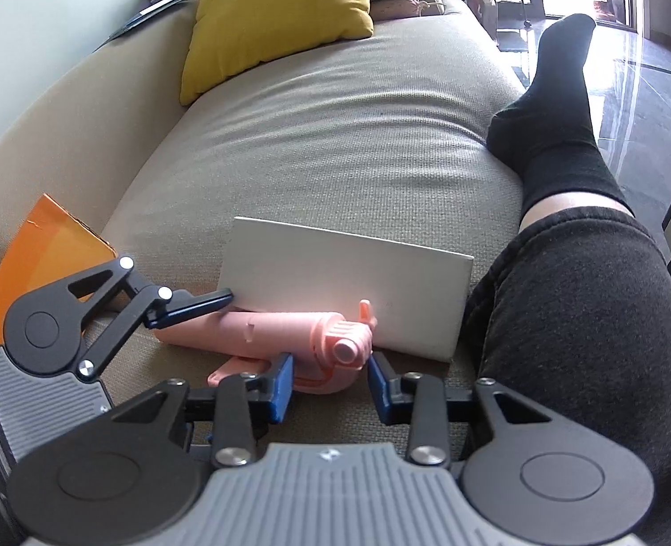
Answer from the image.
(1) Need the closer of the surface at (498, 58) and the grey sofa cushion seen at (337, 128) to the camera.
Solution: the grey sofa cushion seen at (337, 128)
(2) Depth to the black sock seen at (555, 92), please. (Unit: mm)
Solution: 209 millimeters
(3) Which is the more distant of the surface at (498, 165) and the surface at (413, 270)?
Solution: the surface at (498, 165)
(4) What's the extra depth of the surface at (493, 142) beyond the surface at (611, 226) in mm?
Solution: 122 millimeters
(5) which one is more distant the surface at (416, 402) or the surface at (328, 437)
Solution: the surface at (328, 437)
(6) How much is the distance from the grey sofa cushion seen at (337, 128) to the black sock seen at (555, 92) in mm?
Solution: 220 millimeters
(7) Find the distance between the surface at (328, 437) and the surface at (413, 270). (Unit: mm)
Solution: 109 millimeters
